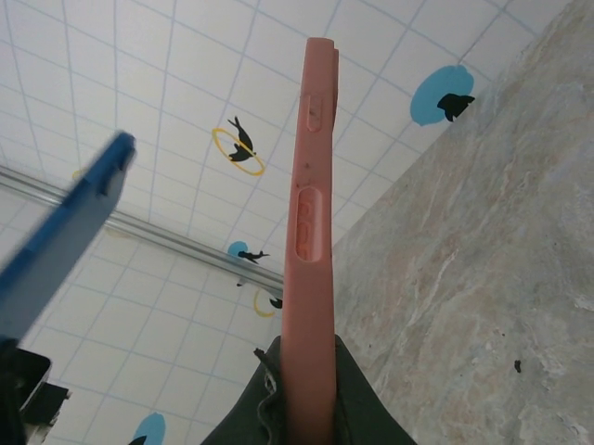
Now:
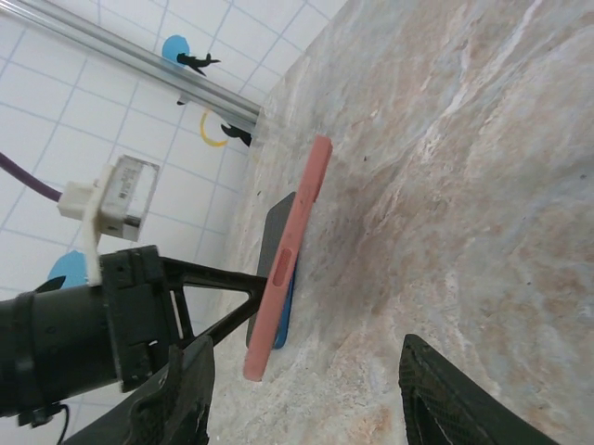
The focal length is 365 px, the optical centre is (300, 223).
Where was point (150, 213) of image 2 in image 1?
[214, 377]
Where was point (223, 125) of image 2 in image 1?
[271, 299]
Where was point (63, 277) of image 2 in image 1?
[144, 437]
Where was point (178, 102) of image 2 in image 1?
[237, 284]
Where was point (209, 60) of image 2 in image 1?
[261, 255]
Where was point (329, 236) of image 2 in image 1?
hidden
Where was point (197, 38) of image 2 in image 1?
[253, 242]
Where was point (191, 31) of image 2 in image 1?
[250, 239]
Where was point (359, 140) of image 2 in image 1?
[366, 331]
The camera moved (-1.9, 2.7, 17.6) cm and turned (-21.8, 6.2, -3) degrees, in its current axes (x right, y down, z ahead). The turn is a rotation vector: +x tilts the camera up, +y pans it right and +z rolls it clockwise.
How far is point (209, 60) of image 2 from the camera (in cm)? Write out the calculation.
Same point in image 1: (261, 255)
Lens distortion: small
Without the rotation = (261, 255) rotated by (21.8, -6.2, 3) degrees = (220, 109)
Parallax in y = 109 - 60 = 49 px
Pixels from centre = 109 - 223 = -114 px
Depth = (focal length * move down - pixels from centre * move ahead) / parallax = (365 * 2.7 - (-114) * 17.6) / 49 = (985.5 - (-2006.4)) / 49 = 2991.9 / 49 = 61.1 cm
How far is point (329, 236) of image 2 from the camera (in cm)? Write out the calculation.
Same point in image 1: hidden, so can't triangulate
Estimated depth ~ 29.0 cm
